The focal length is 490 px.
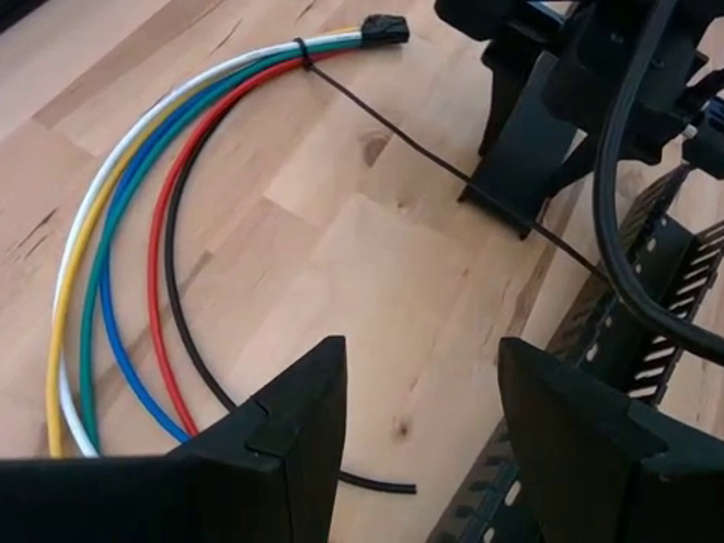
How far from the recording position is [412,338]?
27.7 cm

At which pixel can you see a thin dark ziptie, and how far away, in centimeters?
(404, 138), 32.8 centimeters

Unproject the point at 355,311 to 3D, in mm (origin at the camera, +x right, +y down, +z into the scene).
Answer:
(-4, 23, 277)

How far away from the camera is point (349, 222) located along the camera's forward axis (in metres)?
0.297

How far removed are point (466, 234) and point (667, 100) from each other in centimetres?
13.2

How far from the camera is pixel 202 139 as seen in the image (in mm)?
298

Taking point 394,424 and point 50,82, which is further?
point 50,82

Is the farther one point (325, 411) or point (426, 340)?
point (426, 340)

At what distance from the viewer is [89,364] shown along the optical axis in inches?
9.42

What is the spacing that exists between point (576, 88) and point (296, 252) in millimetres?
166

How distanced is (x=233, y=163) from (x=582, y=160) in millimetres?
215

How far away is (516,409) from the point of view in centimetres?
9.1

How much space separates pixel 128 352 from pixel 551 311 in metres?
0.241

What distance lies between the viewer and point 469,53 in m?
0.369

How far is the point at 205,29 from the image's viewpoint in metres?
0.330

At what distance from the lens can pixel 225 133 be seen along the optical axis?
0.303m

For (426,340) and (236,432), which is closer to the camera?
(236,432)

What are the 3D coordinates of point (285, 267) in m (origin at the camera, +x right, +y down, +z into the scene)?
(-0.043, -0.002, 0.279)
